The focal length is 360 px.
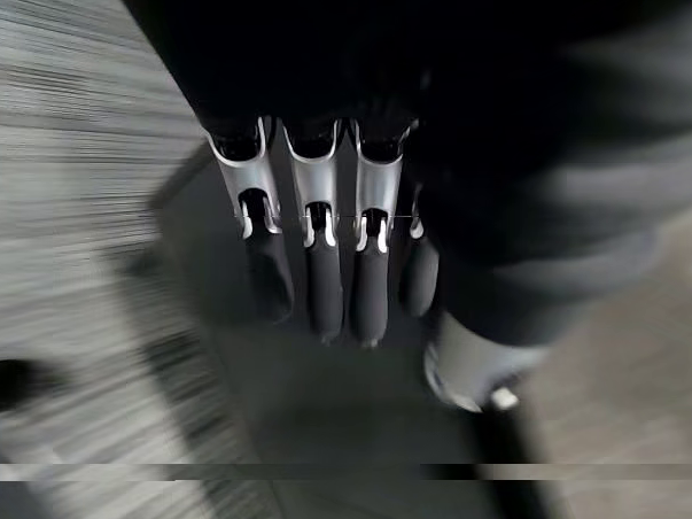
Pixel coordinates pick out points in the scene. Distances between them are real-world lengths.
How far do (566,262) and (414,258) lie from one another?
0.211ft

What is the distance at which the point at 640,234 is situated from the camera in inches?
2.58

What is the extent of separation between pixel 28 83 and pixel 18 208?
0.693 ft

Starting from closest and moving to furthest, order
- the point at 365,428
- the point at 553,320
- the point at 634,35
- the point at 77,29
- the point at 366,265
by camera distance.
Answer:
1. the point at 634,35
2. the point at 553,320
3. the point at 366,265
4. the point at 365,428
5. the point at 77,29

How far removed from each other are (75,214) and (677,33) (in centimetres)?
74.0

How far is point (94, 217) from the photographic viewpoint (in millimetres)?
623

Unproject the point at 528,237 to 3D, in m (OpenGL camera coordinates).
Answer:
(0.036, 0.004, -0.070)

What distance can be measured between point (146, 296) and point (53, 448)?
0.256m

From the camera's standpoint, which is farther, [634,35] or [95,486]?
[95,486]

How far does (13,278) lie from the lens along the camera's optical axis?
1.721 feet

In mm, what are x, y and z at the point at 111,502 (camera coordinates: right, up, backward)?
(-363, -377, -548)

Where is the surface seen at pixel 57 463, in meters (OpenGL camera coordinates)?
(-0.414, -0.293, -0.511)

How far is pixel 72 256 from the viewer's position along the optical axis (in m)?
0.586

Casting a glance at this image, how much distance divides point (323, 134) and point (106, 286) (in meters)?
0.643

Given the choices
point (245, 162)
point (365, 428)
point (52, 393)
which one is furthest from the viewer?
point (52, 393)

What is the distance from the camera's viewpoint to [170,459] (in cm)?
62.4

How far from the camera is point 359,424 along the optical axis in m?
0.325

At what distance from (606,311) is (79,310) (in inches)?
26.92

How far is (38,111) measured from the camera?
597 mm

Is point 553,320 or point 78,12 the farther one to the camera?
point 78,12

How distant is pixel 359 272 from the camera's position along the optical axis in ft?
0.475

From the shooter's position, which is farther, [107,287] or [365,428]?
[107,287]

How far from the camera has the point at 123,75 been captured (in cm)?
70.9
